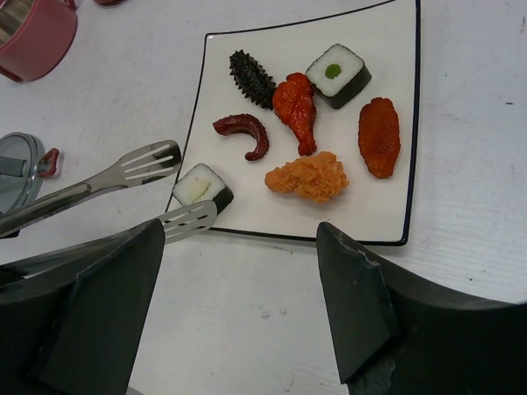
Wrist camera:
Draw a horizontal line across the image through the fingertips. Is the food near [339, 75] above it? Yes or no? Yes.
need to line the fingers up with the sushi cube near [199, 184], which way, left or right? To grasp the sushi cube near [199, 184], the jaws have to slide left.
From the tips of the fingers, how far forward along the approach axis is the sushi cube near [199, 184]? Depth-wise, along the approach, the sushi cube near [199, 184] lies in front of the fingers by 11.5cm.
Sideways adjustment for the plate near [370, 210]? The side-to-side move that centers the gripper on the plate near [370, 210] is 9.5cm to the right.
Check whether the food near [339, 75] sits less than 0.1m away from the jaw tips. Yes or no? no
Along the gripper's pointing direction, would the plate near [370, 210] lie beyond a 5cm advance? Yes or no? yes
